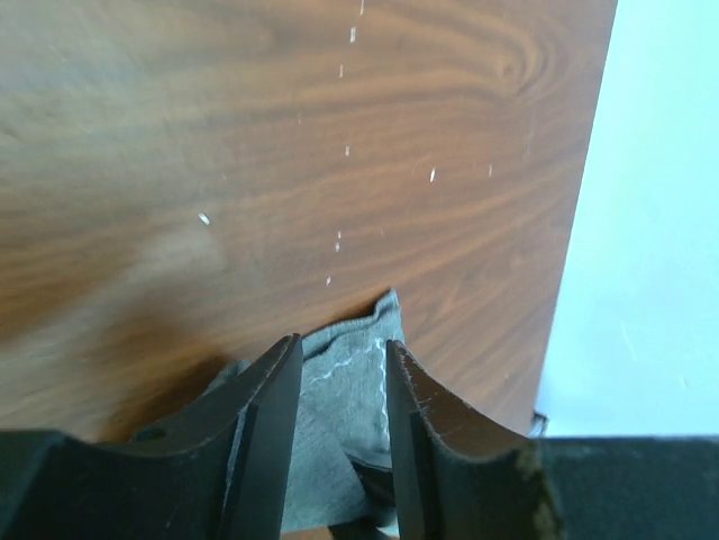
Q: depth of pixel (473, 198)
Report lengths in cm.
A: 35.2 centimeters.
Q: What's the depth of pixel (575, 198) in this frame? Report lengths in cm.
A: 55.6 centimeters.
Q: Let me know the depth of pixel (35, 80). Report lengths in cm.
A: 12.9 centimeters.
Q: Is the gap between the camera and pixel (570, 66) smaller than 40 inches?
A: Yes.
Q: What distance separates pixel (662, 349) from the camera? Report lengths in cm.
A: 60.2 centimeters.
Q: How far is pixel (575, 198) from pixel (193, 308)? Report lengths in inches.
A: 20.2 inches.
